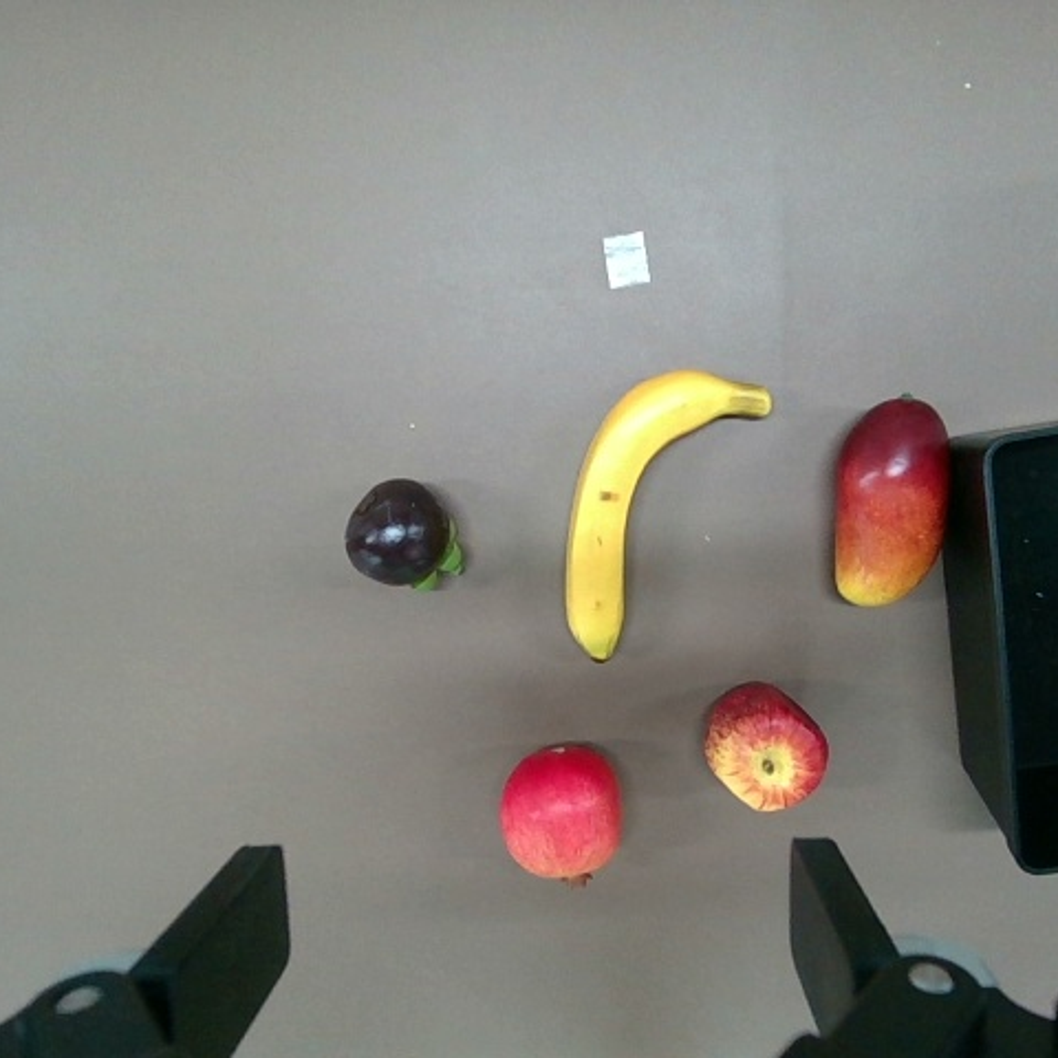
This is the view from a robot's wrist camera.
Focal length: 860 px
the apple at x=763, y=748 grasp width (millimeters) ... 76
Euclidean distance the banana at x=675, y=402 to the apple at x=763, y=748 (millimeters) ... 204
